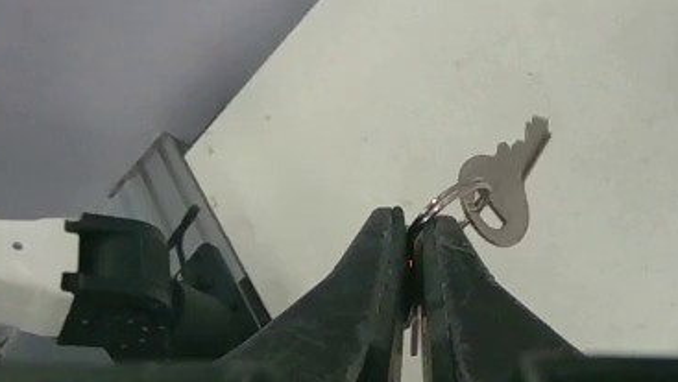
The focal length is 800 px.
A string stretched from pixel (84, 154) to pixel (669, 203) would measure 59.3 centimetres.
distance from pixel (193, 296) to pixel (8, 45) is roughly 31.4 centimetres
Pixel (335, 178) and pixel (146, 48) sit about 26.7 centimetres from each other.
